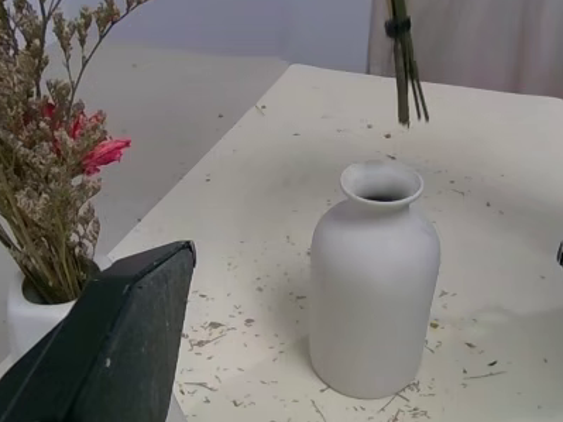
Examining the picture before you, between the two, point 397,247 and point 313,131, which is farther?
point 313,131

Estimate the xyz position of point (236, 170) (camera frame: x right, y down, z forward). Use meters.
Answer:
(-0.045, -0.041, 0.570)

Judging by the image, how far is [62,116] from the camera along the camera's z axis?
182mm

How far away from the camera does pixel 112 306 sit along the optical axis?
0.245 ft

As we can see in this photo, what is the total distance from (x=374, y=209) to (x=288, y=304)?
149 mm

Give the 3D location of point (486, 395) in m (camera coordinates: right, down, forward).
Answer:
(0.126, 0.114, 0.334)

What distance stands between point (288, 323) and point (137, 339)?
0.322 m

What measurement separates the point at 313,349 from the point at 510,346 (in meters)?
0.137

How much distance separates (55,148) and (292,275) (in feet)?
0.902

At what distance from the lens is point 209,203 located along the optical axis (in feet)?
1.705

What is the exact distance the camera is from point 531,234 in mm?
472

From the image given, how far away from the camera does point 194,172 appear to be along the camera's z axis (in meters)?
0.568

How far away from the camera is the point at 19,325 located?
215 millimetres

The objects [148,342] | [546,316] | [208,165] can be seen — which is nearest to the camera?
[148,342]

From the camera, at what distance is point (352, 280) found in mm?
289

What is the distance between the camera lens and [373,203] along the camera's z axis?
0.277 meters

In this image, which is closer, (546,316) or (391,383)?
(391,383)

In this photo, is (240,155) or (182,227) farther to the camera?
(240,155)

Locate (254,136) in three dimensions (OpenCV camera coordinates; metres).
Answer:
(-0.030, -0.084, 0.637)

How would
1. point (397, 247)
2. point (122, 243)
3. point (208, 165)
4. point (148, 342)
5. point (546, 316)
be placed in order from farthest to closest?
point (208, 165) > point (122, 243) > point (546, 316) > point (397, 247) > point (148, 342)

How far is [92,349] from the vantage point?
6.8 centimetres

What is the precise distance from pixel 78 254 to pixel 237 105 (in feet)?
1.686
